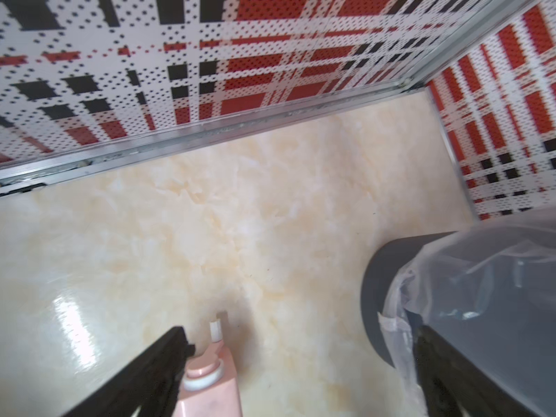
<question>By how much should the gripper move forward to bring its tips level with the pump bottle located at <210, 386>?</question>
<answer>Still 5.2cm.</answer>
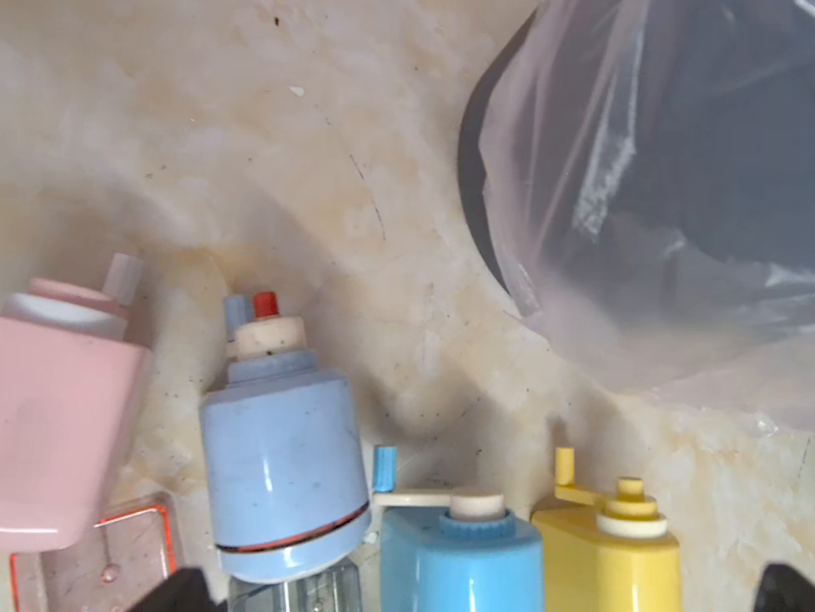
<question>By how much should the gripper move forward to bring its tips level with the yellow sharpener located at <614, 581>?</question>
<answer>Still 11.6cm.</answer>
